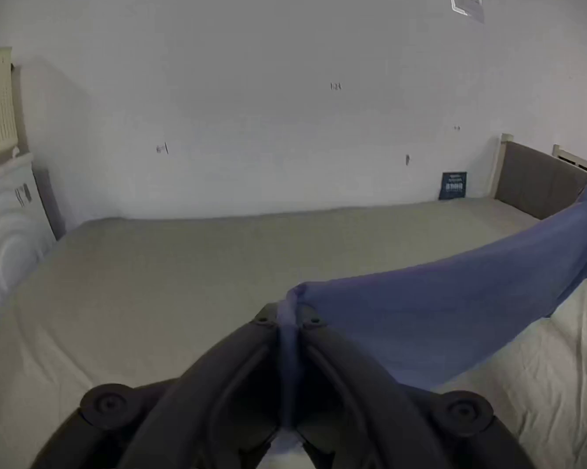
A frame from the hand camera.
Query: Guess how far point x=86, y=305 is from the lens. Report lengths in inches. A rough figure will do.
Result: 18
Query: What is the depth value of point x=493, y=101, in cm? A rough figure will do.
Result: 85
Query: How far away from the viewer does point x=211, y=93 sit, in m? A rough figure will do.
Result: 0.72
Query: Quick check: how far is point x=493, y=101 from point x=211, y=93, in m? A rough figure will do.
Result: 1.31
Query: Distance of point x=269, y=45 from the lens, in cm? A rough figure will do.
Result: 67
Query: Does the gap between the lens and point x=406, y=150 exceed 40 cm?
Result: yep
